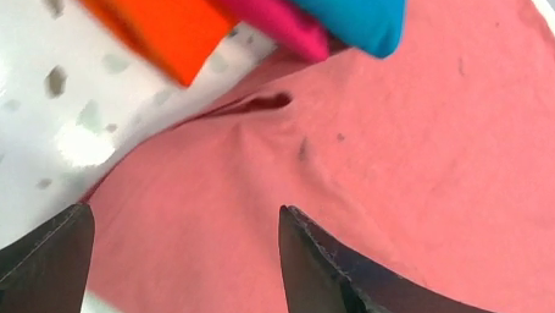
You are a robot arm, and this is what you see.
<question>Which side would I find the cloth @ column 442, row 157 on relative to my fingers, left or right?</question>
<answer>right</answer>
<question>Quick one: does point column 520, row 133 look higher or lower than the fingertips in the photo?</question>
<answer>higher</answer>
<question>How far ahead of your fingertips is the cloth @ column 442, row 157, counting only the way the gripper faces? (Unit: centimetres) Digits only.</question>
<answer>13.4</answer>
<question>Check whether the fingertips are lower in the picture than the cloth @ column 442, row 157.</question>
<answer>yes</answer>
